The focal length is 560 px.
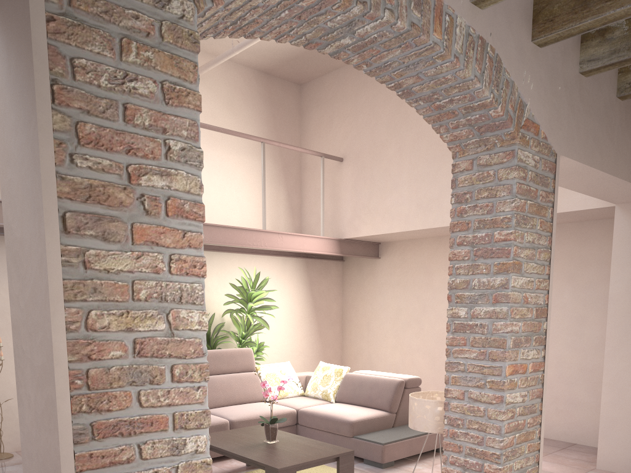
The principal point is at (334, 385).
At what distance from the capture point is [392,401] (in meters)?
5.41

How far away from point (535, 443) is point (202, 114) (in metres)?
5.41

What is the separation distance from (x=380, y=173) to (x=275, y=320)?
224 cm

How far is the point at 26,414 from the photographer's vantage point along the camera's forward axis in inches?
65.3

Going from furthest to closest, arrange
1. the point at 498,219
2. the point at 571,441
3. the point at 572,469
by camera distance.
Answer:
the point at 571,441
the point at 572,469
the point at 498,219

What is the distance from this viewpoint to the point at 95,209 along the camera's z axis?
4.78 ft

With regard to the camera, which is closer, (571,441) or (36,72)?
(36,72)

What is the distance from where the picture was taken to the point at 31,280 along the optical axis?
1.49 metres

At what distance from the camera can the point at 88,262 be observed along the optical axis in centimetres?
145

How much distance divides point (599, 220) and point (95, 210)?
5195 mm

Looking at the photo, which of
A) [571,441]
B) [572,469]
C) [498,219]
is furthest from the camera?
[571,441]

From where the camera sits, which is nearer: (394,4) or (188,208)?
(188,208)

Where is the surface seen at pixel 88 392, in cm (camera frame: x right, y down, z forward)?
(-66, 2, 149)

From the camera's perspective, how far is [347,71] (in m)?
6.70

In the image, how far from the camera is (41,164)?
1.35 m

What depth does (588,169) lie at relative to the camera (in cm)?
342

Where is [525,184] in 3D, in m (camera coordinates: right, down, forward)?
(0.99, -1.04, 2.89)

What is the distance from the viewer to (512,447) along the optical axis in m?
3.09

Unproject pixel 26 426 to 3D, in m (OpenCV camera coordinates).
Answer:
(-0.92, 0.12, 1.67)

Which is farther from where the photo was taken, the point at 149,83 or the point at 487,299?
the point at 487,299

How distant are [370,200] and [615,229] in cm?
293

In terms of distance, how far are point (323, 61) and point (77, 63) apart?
6059 millimetres

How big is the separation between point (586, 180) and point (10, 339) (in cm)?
506
